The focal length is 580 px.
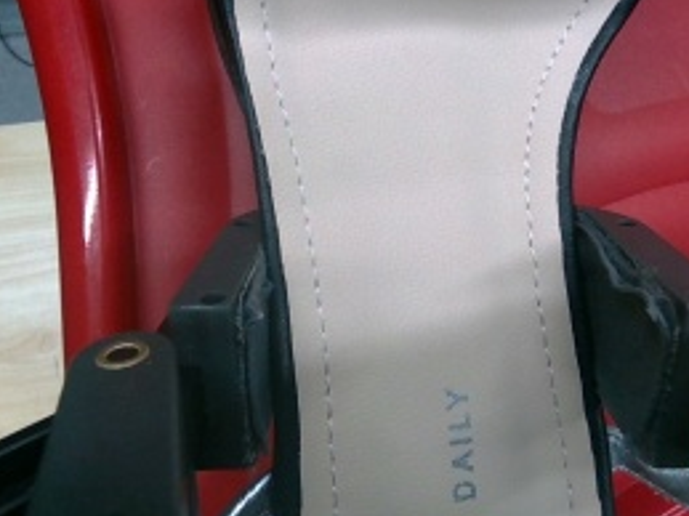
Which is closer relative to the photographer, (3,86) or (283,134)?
(283,134)

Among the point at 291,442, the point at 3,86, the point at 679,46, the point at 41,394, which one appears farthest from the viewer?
the point at 3,86

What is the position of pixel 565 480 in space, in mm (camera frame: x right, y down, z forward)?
(34, 34, 85)

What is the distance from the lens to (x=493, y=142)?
8.8 cm

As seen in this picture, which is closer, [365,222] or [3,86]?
[365,222]

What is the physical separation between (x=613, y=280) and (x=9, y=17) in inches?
58.21

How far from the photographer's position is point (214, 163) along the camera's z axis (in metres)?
0.107

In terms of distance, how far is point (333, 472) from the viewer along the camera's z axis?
85mm

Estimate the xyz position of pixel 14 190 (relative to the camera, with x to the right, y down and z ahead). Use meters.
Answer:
(-0.265, -0.055, 0.484)

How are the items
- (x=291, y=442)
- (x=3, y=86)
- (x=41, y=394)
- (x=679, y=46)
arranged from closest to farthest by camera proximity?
(x=291, y=442), (x=679, y=46), (x=41, y=394), (x=3, y=86)

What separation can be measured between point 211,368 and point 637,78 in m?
0.106

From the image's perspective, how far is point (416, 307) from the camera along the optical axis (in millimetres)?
86

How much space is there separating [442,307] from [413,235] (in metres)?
0.012

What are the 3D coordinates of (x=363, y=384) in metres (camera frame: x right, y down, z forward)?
(0.003, 0.019, 0.085)

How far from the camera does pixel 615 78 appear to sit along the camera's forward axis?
120mm

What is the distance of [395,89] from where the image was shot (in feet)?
0.284

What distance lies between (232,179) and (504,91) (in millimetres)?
48

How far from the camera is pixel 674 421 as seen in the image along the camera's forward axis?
0.237 ft

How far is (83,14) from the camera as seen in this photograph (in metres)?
0.100

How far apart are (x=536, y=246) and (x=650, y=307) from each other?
0.066ft

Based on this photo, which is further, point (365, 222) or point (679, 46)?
point (679, 46)

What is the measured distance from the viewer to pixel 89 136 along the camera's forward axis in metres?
0.102

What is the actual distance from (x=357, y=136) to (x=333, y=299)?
0.024 meters
